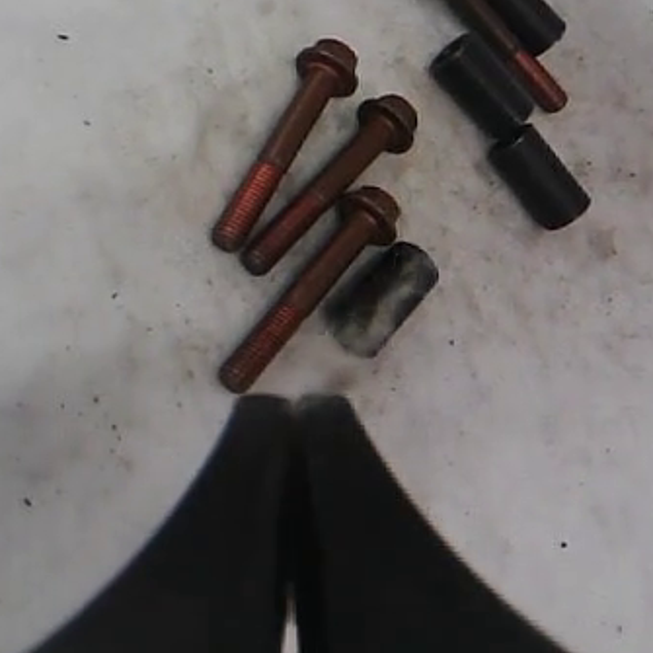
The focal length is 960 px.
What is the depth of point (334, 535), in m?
0.085
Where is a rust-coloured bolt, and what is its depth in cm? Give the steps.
Location: (369, 209)
Endpoints: (218, 372), (388, 198)
Apparent span = √((388 - 218)² + (372 - 198)²) = 243 px
True span ≈ 7.2 cm
Distance from the camera = focal length · true span / apparent span = 960 · 7.2 / 243 = 28.4 cm
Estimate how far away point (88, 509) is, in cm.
23.2
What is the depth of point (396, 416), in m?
0.282
